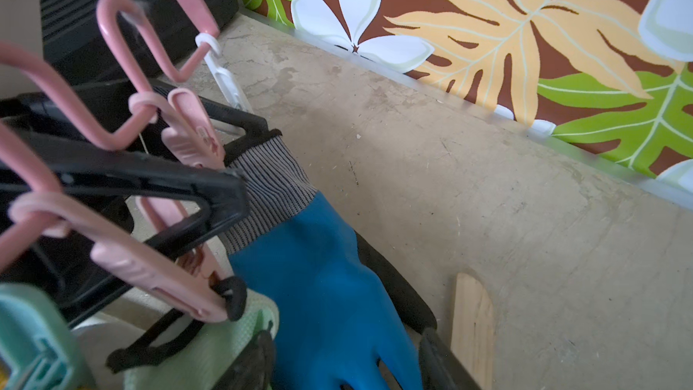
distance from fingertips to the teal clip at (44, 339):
9.1cm
